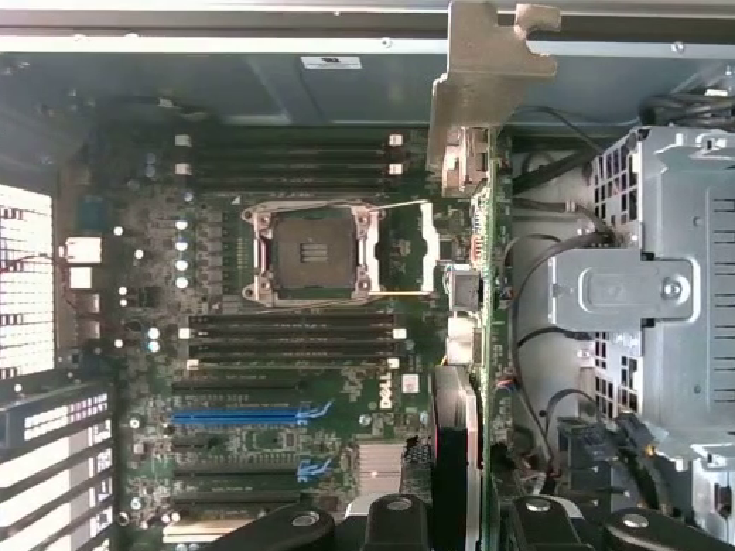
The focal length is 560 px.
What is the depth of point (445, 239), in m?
0.403
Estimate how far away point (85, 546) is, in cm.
36.0
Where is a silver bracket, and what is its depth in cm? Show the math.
Location: (607, 288)
Edge pixels: (551, 290), (693, 290)
Apparent size = 693 - 551 = 142 px
True size ≈ 8.5 cm
Distance = focal length · true size / apparent size = 560 · 8.5 / 142 = 33.5 cm
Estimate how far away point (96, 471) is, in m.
0.374
